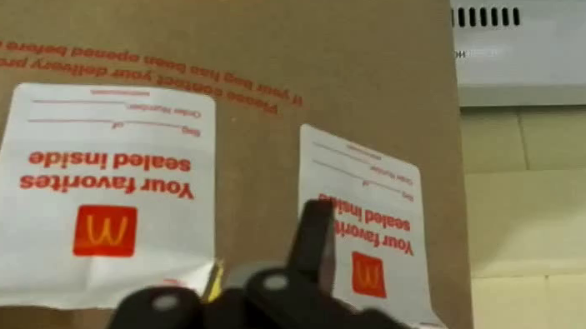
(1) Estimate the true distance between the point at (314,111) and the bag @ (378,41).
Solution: approximately 5.4 centimeters
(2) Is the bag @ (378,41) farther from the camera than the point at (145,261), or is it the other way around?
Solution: the bag @ (378,41)
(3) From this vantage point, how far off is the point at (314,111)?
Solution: approximately 22.6 centimeters
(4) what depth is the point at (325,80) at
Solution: approximately 23.6 centimeters
